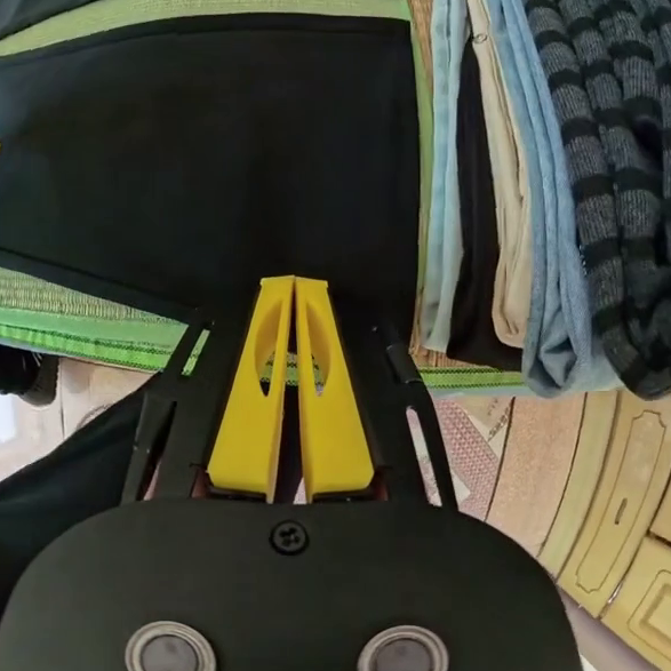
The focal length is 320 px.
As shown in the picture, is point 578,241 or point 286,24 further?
point 286,24

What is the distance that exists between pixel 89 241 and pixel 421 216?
0.24m

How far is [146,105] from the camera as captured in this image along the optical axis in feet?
0.58

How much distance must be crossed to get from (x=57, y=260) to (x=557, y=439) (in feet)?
4.29

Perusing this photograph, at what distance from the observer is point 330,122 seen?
0.652ft

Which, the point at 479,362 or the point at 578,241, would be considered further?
the point at 479,362

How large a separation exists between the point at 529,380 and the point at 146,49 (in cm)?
36.2

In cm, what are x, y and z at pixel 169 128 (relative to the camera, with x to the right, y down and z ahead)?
(-11.8, -14.9, 18.1)

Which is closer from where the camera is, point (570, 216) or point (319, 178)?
point (570, 216)

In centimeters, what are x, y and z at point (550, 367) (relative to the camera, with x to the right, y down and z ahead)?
(10.6, 1.8, 14.1)

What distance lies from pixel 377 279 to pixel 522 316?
0.308ft

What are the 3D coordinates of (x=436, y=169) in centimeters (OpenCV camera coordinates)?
(7.9, -12.1, 21.7)

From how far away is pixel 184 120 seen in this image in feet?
0.60

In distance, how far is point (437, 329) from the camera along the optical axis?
0.20 meters

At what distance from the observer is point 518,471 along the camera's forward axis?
3.065 ft

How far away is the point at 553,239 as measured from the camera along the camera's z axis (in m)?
0.14

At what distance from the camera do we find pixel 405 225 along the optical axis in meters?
0.21

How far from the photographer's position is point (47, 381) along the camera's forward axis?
61.8 cm

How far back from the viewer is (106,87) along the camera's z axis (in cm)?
16.7

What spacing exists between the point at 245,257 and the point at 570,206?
0.603ft

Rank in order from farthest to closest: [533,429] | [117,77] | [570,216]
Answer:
[533,429], [117,77], [570,216]

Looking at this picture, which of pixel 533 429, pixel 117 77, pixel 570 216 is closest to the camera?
pixel 570 216

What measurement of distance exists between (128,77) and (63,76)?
81 millimetres
